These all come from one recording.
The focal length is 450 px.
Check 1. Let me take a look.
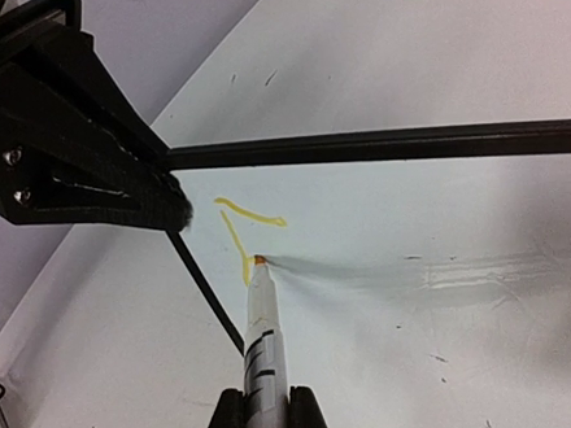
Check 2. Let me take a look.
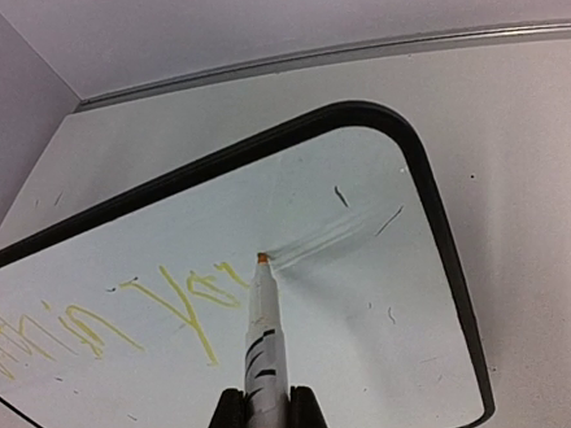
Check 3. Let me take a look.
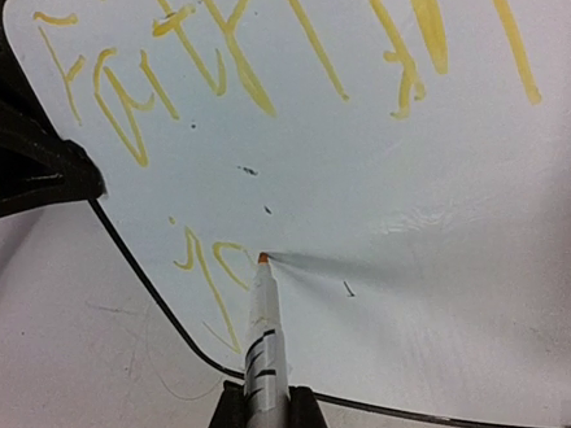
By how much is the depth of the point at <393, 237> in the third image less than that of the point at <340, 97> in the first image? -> 31.7 cm
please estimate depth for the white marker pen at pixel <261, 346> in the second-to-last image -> 10.6 cm
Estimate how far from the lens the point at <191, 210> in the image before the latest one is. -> 13.7 cm
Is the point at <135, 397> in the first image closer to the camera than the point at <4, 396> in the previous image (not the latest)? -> No
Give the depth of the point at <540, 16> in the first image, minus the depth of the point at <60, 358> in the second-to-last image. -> 16.6 cm
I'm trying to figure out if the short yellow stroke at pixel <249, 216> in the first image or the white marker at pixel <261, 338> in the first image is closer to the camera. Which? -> The white marker
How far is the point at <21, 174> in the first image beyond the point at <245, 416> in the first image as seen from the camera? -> 5.4 cm
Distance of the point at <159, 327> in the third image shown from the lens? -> 30.5 cm
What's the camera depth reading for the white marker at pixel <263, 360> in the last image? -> 10.4 cm
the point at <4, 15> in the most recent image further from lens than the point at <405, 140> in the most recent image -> Yes
